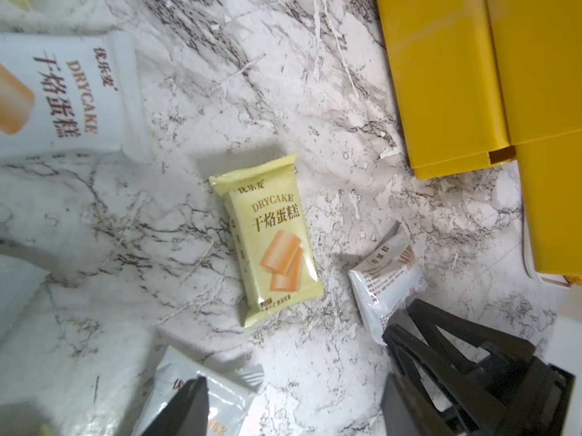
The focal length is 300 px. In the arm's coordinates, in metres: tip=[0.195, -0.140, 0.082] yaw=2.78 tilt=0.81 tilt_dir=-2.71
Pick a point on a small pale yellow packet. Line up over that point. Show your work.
Small pale yellow packet: pixel (259, 193)
Spot straight below the gripper: (206, 336)
Error right in the image ≈ 0.021 m
Error up in the image ≈ 0.069 m
Image right, in the arm's axes = (cos(yaw), sin(yaw)) = (cos(2.78), sin(2.78)) = (-0.935, 0.354)
Image up, in the arm's axes = (-sin(yaw), cos(yaw)) = (-0.354, -0.935)
Move = error right · image right + error up · image up = 0.021 · (-0.935, 0.354) + 0.069 · (-0.354, -0.935) = (-0.044, -0.057) m
Goal = tip + move = (0.195, -0.140) + (-0.044, -0.057) = (0.151, -0.197) m
Distance to move = √((-0.044)² + (-0.057)²) = 0.072 m
Lined up already (within 0.02 m)? 0.072 ≥ 0.02, so no
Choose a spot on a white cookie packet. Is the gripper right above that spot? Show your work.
White cookie packet: pixel (386, 278)
Spot straight below the gripper: (206, 336)
Error right in the image ≈ 0.118 m
Error up in the image ≈ 0.022 m
Image right, in the arm's axes = (cos(yaw), sin(yaw)) = (cos(2.78), sin(2.78)) = (-0.935, 0.354)
Image up, in the arm's axes = (-sin(yaw), cos(yaw)) = (-0.354, -0.935)
Move = error right · image right + error up · image up = 0.118 · (-0.935, 0.354) + 0.022 · (-0.354, -0.935) = (-0.118, 0.021) m
Goal = tip + move = (0.195, -0.140) + (-0.118, 0.021) = (0.077, -0.119) m
Distance to move = √((-0.118)² + 0.021²) = 0.120 m
Lined up (within 0.02 m)? 0.120 ≥ 0.02, so no
